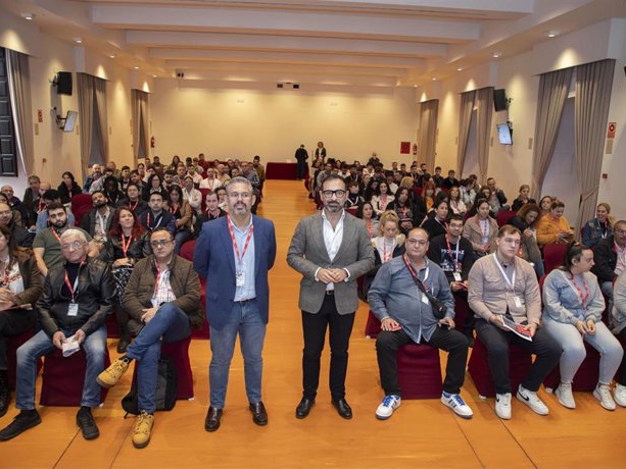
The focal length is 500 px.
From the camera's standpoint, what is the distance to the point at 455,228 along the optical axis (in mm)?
4910

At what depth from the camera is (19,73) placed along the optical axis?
9124mm

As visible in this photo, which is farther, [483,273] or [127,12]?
[127,12]

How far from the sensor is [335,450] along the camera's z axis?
3.23 meters

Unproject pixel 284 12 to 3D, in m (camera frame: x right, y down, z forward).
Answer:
(-0.59, -4.58, 10.27)

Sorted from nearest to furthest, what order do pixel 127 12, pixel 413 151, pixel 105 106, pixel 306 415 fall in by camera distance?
pixel 306 415 → pixel 127 12 → pixel 105 106 → pixel 413 151

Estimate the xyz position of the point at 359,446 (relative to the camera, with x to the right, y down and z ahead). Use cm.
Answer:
(31, 140, 328)

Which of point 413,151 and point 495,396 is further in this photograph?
point 413,151

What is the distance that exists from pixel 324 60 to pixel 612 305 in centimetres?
1262

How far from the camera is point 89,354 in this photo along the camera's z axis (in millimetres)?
3512

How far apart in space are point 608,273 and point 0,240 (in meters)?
5.67

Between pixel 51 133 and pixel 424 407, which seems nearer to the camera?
pixel 424 407

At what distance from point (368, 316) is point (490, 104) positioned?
9.28m

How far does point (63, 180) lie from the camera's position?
875 centimetres

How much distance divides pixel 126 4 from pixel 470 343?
367 inches

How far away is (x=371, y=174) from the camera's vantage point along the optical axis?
1263cm

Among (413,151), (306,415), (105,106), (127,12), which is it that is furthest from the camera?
(413,151)

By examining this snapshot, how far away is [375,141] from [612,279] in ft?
56.4

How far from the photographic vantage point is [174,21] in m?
10.2

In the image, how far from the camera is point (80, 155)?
1224cm

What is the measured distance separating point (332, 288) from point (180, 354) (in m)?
1.27

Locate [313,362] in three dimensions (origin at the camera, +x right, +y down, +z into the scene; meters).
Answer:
(0.00, 0.90, 3.49)

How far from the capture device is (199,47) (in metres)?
14.4
